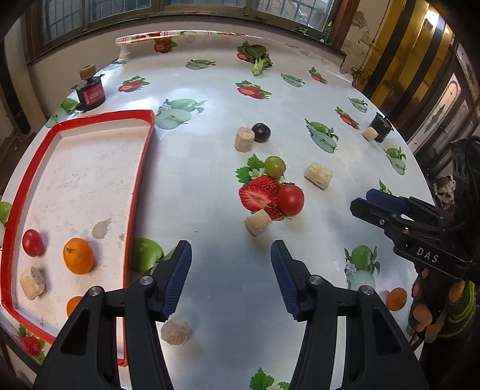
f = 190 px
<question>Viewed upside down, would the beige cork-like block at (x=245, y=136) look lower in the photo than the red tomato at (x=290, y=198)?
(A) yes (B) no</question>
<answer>A</answer>
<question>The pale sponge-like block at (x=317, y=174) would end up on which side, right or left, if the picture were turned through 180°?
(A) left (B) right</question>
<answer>A</answer>
